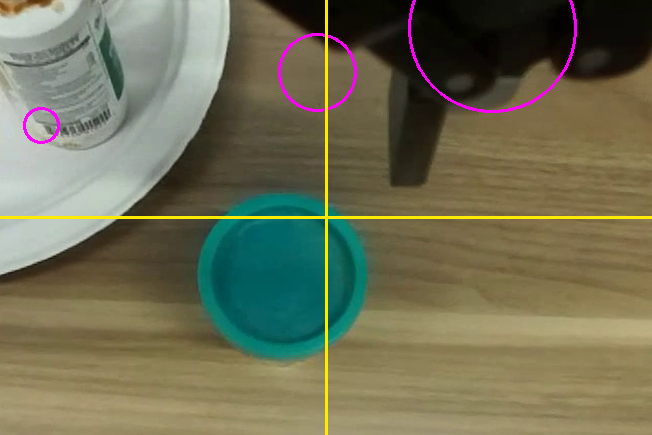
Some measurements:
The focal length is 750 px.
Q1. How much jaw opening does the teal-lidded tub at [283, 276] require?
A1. The teal-lidded tub at [283, 276] is roughly 0.050 m across.

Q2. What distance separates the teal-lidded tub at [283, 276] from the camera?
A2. Measured from the camera, the teal-lidded tub at [283, 276] is 0.227 m away.

